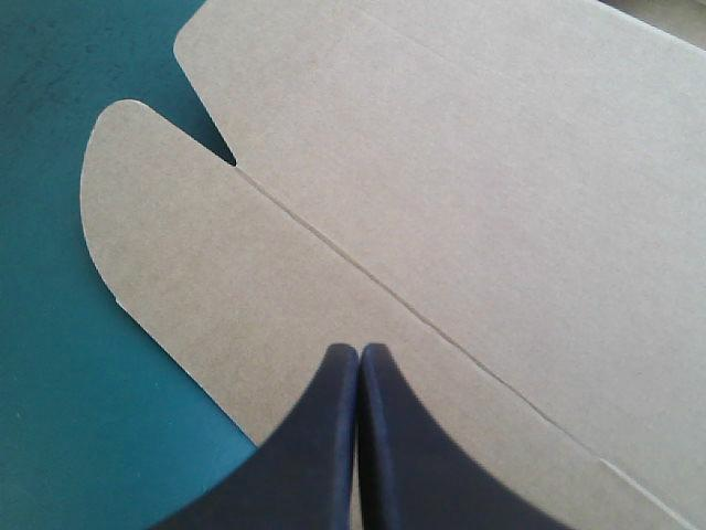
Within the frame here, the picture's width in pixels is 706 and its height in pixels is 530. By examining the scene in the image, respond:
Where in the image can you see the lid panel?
[474,155]

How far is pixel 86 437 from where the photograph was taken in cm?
26.4

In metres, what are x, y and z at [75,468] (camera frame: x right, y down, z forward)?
(-0.129, 0.107, 0.257)

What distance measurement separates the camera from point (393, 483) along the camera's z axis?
7.0 centimetres

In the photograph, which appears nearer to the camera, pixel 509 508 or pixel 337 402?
pixel 509 508

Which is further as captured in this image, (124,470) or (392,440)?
(124,470)

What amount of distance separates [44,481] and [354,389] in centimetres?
22.9

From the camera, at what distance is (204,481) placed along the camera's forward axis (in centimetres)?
25.2

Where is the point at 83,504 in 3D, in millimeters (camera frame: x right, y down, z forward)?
(-122, 120, 250)

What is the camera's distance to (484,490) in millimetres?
68

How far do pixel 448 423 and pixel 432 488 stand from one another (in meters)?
0.169

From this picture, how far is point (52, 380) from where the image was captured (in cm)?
27.8

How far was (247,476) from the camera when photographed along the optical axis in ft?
0.231

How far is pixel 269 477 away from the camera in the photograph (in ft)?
0.230

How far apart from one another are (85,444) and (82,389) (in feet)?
0.090

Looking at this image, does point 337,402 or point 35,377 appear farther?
point 35,377

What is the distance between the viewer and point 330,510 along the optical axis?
0.204 ft

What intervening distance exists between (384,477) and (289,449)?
15mm
